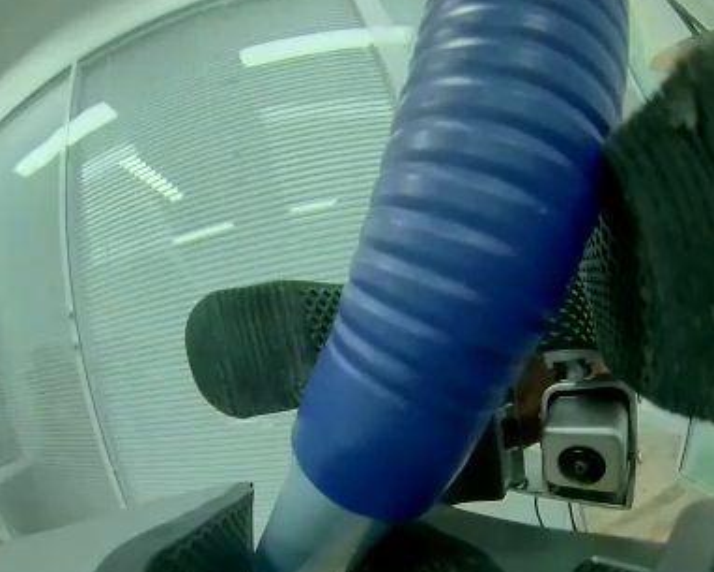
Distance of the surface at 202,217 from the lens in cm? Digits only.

78.1

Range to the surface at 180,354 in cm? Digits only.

72.5

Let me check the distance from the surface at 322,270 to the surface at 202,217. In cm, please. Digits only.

40.1

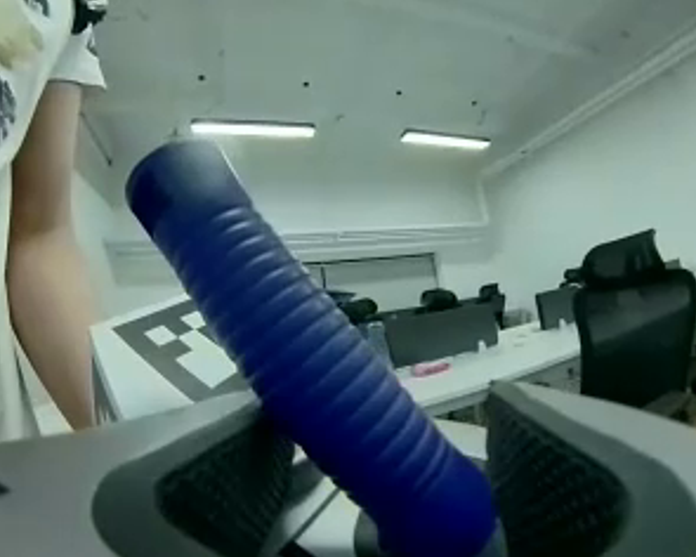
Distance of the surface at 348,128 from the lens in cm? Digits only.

452.4

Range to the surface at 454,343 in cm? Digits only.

189.4

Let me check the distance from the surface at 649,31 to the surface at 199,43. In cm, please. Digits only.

456.5

